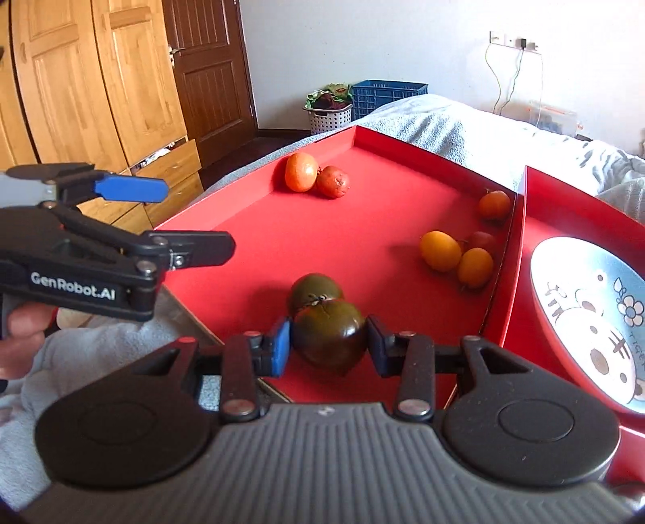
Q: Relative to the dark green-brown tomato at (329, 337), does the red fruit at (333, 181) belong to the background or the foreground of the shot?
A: the background
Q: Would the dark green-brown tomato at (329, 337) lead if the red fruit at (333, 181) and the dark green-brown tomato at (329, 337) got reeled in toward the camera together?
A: yes
